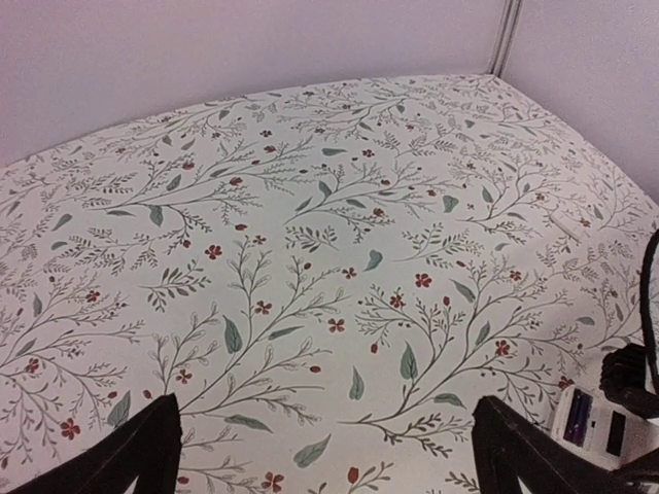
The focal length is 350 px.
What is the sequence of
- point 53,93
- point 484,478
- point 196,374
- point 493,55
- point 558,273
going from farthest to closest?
point 493,55, point 53,93, point 558,273, point 196,374, point 484,478

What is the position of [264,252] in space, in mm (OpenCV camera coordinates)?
(-59, 10, 327)

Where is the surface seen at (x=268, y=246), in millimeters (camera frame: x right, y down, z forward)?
(-55, 4, 332)

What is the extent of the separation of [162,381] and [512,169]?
495 millimetres

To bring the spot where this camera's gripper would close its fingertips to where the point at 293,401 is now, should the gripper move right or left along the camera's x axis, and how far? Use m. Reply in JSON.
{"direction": "left", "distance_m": 0.024}

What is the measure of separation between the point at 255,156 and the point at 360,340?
10.55 inches

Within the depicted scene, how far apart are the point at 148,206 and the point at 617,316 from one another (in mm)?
540

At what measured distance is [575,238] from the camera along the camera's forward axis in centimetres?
36.6

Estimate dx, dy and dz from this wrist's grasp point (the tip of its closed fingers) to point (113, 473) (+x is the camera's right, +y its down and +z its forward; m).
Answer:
(-0.047, -0.001, -0.037)

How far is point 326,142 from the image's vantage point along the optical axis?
1.493ft

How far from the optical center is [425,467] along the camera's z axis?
205 millimetres

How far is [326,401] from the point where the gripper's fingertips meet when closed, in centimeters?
15.8

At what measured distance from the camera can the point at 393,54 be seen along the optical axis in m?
0.623

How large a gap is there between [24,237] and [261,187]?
1.008 feet

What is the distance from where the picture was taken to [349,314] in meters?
0.289

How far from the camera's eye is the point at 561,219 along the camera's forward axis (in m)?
0.387

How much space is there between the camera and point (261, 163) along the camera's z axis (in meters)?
0.418

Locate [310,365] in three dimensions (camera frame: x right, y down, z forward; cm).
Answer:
(-1.2, 9.4, 25.6)

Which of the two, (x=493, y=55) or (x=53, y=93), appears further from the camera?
(x=493, y=55)

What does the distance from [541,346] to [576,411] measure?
0.072 metres

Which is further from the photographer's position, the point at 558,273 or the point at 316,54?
the point at 316,54

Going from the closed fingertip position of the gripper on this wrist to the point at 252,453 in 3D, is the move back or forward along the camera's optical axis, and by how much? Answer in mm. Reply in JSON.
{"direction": "forward", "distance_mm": 115}

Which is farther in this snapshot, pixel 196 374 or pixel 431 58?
pixel 431 58

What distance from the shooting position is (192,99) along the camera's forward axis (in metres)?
0.522

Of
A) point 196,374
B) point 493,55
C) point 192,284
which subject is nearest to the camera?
point 196,374

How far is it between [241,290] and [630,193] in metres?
0.641

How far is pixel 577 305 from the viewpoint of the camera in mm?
301
